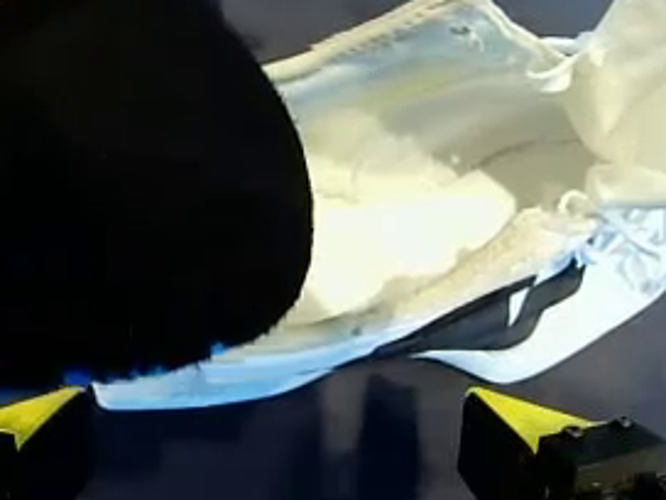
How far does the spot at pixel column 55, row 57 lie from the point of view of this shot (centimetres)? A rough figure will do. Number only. 5
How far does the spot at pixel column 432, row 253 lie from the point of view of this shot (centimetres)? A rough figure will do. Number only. 19
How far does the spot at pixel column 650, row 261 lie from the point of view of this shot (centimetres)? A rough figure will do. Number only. 17
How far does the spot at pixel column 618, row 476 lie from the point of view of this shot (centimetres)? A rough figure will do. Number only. 7
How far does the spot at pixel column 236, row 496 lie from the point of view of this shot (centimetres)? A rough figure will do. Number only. 17
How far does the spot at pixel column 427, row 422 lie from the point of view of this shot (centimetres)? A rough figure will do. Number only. 20
